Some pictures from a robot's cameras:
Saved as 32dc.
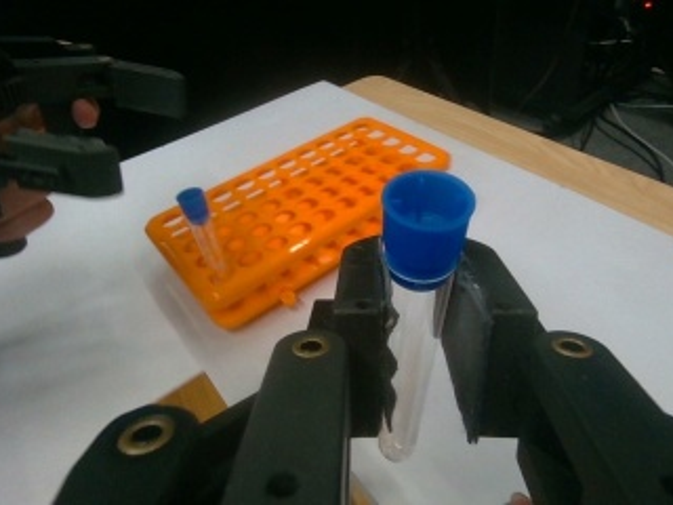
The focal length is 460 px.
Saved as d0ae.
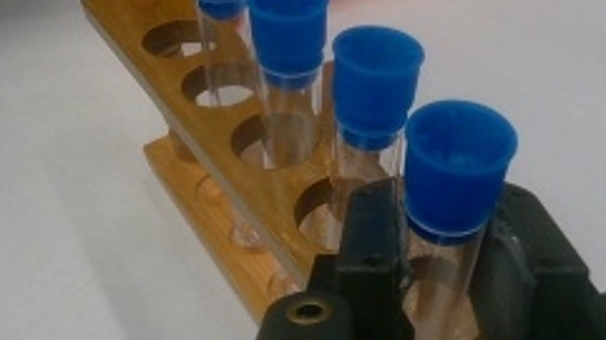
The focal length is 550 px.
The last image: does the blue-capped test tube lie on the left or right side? Right
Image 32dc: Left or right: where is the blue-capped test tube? Left
